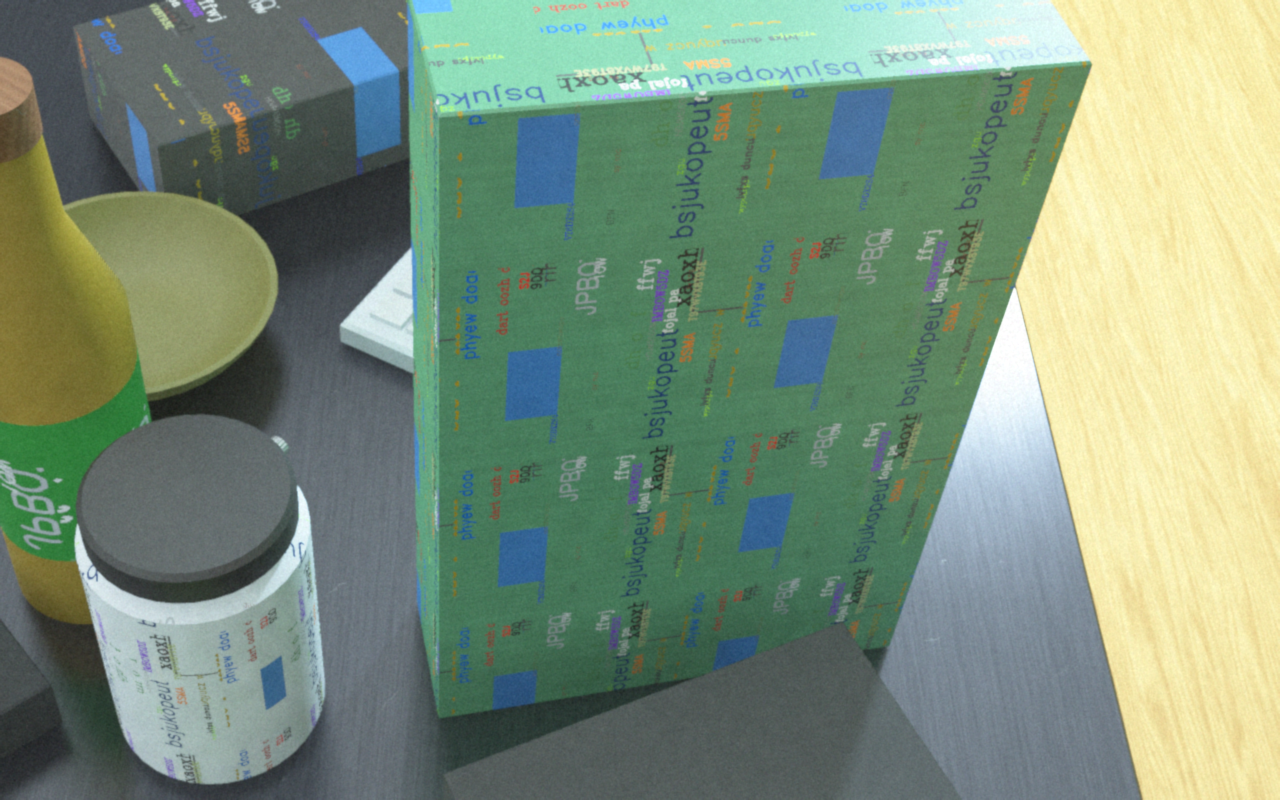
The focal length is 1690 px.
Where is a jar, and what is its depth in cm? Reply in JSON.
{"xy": [203, 596], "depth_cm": 52.2}
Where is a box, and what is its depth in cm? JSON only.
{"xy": [249, 94], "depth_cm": 77.8}
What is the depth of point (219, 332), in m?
0.745
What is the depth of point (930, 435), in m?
0.571
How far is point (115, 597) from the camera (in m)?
0.527
